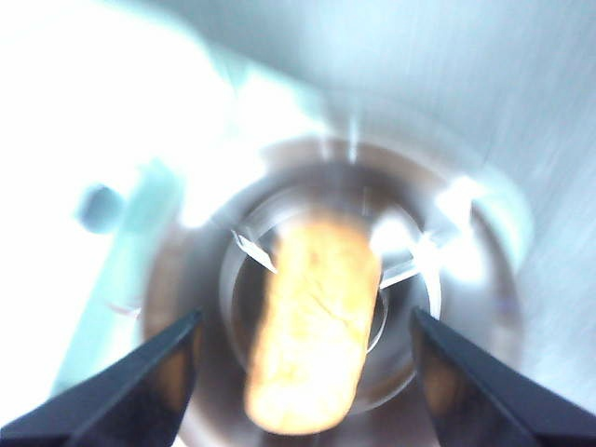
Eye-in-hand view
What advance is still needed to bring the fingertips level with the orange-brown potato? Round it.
4 centimetres

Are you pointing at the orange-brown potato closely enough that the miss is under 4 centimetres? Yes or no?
yes

